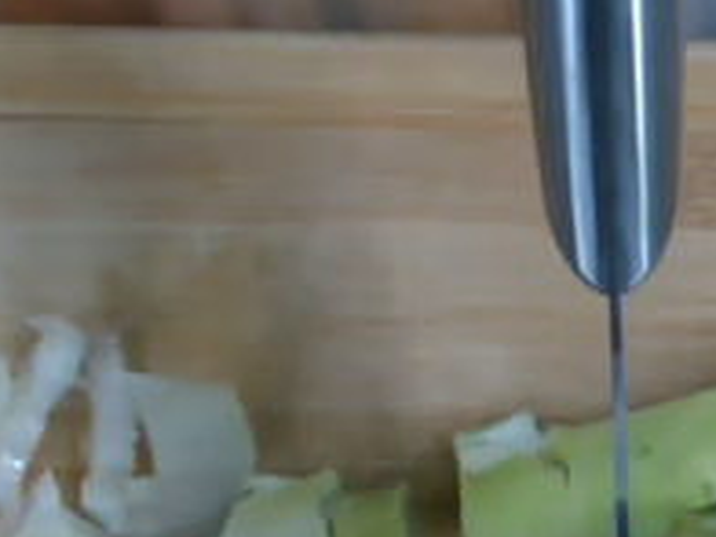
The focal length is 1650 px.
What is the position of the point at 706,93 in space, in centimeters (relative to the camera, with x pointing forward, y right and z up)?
(33.6, 7.2, 3.6)

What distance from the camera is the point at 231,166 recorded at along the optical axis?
35.0cm

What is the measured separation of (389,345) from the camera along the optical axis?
0.352 m

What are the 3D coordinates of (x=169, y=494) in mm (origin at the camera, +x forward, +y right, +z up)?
(354, -38, -46)

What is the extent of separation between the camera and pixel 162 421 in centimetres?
35.5

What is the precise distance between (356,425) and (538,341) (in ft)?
0.139

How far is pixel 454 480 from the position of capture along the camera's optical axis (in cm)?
35.4

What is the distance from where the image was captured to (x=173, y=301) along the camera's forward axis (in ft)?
1.167

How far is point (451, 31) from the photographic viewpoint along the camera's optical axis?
356 millimetres

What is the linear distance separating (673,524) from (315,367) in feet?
0.268

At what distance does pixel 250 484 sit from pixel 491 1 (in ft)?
0.373

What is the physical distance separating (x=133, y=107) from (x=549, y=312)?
95 millimetres

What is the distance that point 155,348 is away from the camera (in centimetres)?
35.8

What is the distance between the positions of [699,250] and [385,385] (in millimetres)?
72

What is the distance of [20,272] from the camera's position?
1.175 feet

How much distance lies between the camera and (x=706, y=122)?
336 mm

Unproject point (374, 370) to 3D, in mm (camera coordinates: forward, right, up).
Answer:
(353, 4, -21)
